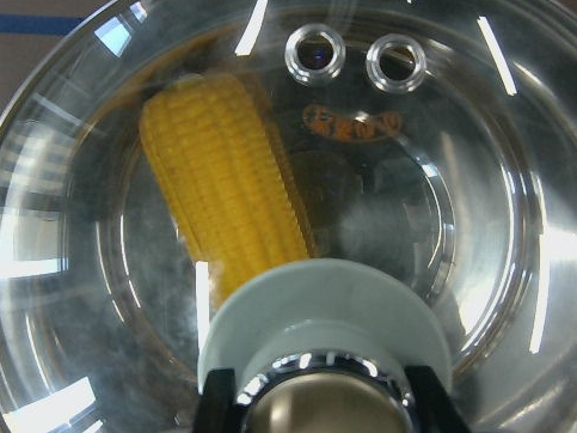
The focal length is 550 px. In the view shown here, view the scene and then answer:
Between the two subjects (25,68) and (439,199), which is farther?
(25,68)

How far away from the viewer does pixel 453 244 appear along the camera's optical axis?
0.268 meters

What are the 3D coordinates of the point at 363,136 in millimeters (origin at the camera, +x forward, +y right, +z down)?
(259, 35, -37)

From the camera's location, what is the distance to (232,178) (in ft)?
0.706

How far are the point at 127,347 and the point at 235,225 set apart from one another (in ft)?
0.236

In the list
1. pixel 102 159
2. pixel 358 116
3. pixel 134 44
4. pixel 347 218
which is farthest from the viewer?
pixel 347 218

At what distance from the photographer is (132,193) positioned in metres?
0.227

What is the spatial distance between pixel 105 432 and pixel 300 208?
0.389ft

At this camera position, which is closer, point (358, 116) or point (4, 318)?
point (4, 318)

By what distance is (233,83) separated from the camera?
20.9 centimetres

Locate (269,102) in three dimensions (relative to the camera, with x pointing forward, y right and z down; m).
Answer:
(0.230, -0.008, -0.048)

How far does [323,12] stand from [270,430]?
12.7 centimetres

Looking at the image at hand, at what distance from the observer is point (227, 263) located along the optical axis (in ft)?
0.737

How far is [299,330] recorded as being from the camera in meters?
0.140

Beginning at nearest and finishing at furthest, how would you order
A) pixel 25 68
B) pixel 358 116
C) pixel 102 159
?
pixel 102 159 < pixel 358 116 < pixel 25 68

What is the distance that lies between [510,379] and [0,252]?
0.206 m

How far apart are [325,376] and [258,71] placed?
12.5 cm

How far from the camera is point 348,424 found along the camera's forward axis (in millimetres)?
124

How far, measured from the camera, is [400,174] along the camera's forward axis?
26.6 centimetres

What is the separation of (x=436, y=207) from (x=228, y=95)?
0.387ft

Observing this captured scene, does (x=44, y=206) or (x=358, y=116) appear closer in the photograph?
(x=44, y=206)

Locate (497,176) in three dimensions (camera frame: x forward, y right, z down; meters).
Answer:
(0.239, 0.090, -0.017)

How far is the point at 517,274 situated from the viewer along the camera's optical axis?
246 mm
